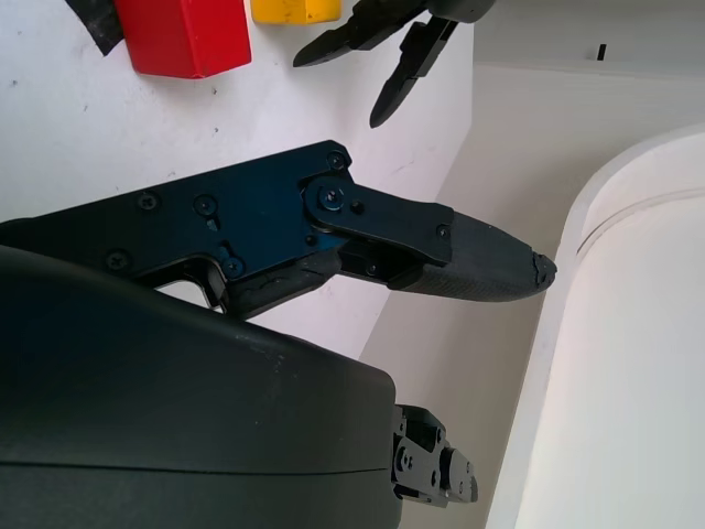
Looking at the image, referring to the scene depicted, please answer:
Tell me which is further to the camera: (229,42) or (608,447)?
(608,447)

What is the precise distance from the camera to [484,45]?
1037 mm

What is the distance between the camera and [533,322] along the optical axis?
692 mm

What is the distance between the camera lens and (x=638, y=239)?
707 mm

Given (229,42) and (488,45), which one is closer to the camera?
(229,42)

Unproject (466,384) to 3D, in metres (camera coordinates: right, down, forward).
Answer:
(0.162, 0.183, 0.668)

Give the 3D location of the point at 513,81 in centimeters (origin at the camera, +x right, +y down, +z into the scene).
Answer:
(34.1, -41.4, 96.5)

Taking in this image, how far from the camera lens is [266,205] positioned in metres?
0.09

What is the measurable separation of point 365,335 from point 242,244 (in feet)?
2.12

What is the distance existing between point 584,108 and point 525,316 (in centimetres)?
48.8

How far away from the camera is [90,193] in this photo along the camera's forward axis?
0.768 feet

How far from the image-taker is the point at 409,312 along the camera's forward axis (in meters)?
0.74

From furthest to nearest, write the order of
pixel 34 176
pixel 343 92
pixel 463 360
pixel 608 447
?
1. pixel 463 360
2. pixel 608 447
3. pixel 343 92
4. pixel 34 176

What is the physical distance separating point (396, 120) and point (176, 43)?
0.41m

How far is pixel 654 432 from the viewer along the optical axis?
576 millimetres

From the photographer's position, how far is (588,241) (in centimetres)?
71.2

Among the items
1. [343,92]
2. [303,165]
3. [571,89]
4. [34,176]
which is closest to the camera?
[303,165]

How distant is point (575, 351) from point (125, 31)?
659 mm

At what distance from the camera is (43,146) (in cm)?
20.7

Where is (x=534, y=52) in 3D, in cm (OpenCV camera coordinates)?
(40.0, -49.4, 99.3)

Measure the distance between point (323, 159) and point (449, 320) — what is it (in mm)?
658

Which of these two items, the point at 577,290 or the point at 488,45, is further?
the point at 488,45

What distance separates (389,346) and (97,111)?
1.874 ft
